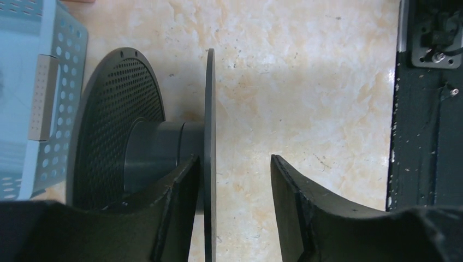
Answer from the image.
Question: which one closer to gripper, the blue basket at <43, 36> or the perforated spool at <121, 97>?
Answer: perforated spool

